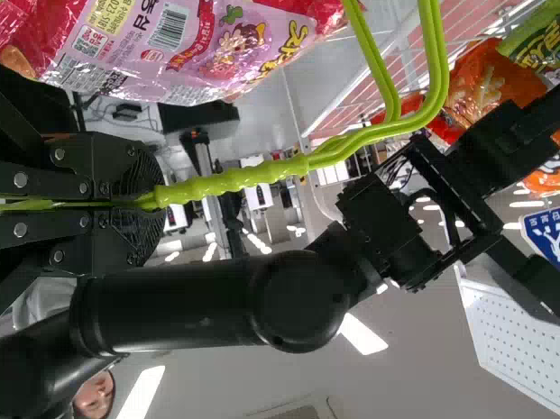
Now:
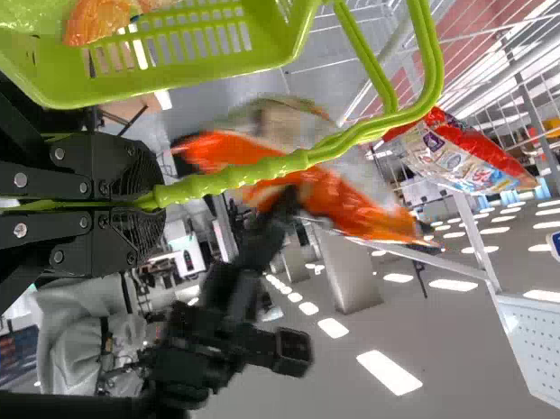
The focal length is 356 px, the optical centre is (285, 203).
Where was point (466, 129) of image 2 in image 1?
[452, 123]
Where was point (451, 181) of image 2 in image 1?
hidden
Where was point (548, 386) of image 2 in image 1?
[496, 360]
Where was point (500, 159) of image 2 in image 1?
hidden
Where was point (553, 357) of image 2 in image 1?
[503, 336]
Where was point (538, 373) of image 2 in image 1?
[489, 349]
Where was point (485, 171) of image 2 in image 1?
hidden
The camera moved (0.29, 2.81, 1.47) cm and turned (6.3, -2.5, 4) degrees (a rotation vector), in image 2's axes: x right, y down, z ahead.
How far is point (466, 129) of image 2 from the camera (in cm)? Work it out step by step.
In image 1: (452, 123)
Lens distortion: small
Without the rotation = (452, 123) rotated by (-6.3, 2.5, -4) degrees = (463, 150)
Parallax in y = 150 − 129 = 21 px
Pixels from centre = 150 − 203 = -53 px
Depth = (focal length × move down − pixels from centre × move ahead) ÷ parallax = (356 × 2.81 − (-53) × 1.47) ÷ 21 = (1000.36 − (-77.91)) ÷ 21 = 1078.27 ÷ 21 = 51.3 cm
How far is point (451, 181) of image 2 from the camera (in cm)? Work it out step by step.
In image 1: hidden, so can't triangulate
Depth by eye ≈ 55.2 cm
